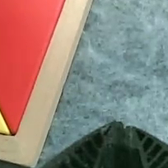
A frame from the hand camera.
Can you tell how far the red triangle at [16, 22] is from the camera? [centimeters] Approximately 17 cm.
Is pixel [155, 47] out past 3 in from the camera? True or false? true
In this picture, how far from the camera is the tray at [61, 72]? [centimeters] About 16 cm.
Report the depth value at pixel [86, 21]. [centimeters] About 18 cm.
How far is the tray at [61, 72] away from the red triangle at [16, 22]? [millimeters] My estimate is 30 mm.
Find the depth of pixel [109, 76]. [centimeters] I'd estimate 17 cm.
